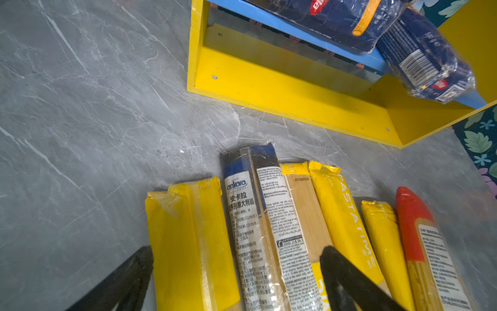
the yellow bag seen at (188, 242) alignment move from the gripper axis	0.049 m to the left, then 0.065 m down.
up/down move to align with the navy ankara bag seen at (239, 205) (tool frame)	0.057 m down.
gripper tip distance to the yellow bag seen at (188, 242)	0.102 m.
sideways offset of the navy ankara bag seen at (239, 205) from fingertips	0.004 m to the right.
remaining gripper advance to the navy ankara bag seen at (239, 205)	0.105 m.
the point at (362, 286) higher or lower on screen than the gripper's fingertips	Lower.
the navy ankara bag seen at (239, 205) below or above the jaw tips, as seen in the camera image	Above.
